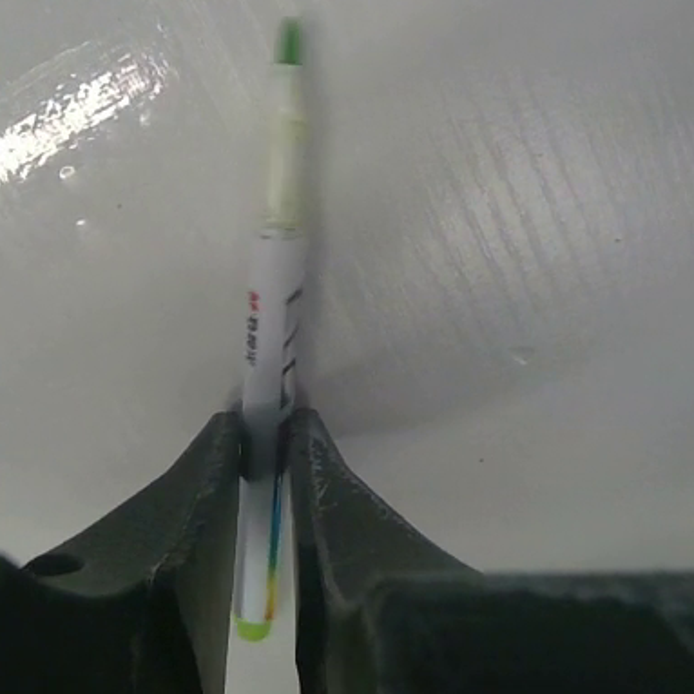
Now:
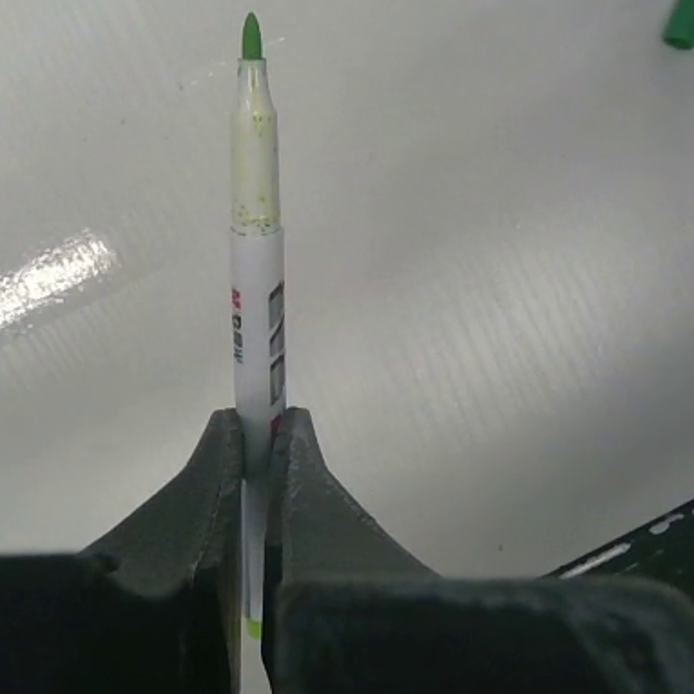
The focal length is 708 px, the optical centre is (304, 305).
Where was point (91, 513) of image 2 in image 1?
out of view
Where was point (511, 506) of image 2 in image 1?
out of view
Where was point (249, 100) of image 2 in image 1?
moved
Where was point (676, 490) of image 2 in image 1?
out of view
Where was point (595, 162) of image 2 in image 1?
[685, 253]
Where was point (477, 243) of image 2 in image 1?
[453, 380]
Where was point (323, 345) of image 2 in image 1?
hidden
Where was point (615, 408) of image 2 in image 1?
hidden
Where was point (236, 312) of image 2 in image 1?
moved
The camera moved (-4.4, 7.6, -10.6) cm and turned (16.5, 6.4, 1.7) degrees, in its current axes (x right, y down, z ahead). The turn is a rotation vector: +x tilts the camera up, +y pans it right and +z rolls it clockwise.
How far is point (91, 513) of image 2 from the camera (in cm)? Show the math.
Same point in image 1: out of view, so can't triangulate
Estimated depth ≈ 24.3 cm
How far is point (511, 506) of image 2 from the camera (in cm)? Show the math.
Same point in image 1: out of view, so can't triangulate
Estimated depth ≈ 25.6 cm
